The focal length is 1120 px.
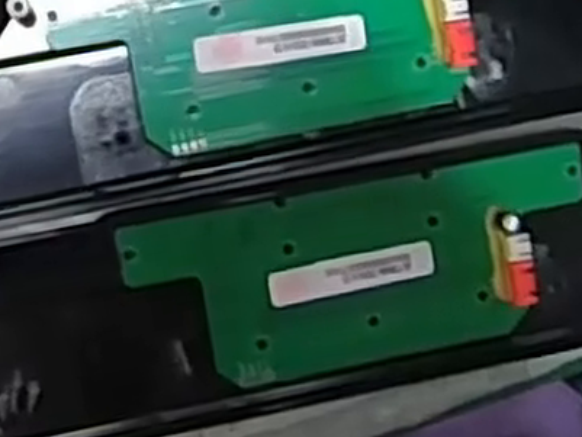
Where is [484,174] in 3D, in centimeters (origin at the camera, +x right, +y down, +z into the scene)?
(5.7, -1.3, 33.3)

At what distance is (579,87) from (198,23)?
0.395ft

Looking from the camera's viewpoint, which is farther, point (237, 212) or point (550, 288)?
point (550, 288)

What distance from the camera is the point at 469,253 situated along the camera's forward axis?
0.34 m

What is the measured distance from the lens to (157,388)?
33.2 centimetres

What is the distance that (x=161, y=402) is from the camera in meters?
0.33

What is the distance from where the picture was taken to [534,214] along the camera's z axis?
34.1 cm

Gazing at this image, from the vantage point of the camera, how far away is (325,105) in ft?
1.06

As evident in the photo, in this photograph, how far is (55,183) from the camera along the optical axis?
1.049ft

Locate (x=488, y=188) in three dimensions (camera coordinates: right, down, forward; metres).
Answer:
(0.058, -0.009, 0.333)

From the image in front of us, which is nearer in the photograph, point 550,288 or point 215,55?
point 215,55

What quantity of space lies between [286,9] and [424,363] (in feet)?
0.38

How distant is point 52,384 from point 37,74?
0.292 ft

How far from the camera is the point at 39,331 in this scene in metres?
0.32

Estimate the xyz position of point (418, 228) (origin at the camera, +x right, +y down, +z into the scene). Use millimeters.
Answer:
(37, 3, 331)

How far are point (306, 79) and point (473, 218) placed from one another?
65 millimetres

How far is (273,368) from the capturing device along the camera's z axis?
12.93 inches

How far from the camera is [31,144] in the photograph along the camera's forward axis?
0.32 meters

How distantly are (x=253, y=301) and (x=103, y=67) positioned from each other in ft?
0.26

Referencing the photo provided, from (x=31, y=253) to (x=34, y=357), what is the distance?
1.19 inches
